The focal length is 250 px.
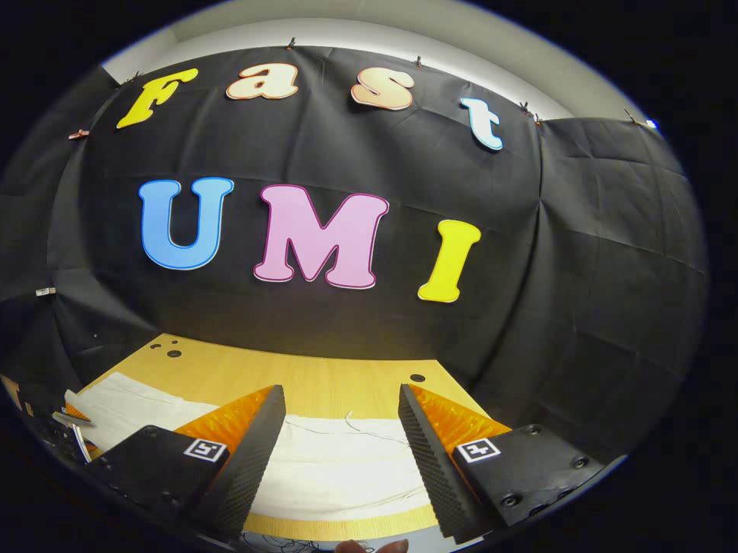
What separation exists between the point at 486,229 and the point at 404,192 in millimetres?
305

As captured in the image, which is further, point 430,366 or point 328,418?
point 430,366

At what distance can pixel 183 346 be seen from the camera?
23.08 inches

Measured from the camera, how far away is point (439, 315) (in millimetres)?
774

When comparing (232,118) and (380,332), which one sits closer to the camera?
(232,118)

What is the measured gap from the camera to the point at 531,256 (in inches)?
31.51

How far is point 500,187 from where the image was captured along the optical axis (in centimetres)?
68.5

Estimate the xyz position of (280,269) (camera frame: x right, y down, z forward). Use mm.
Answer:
(-225, -22, 605)

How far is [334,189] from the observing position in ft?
1.881

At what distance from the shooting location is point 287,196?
0.548 metres

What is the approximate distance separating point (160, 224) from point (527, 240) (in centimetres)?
119.8

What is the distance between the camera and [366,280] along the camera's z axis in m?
0.668

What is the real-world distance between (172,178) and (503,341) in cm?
130.1

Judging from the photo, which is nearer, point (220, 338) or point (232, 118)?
point (232, 118)

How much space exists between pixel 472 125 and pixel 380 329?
80.7 cm

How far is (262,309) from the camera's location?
63.7 cm

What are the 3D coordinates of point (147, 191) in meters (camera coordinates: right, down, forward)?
(-0.607, -0.283, 0.441)
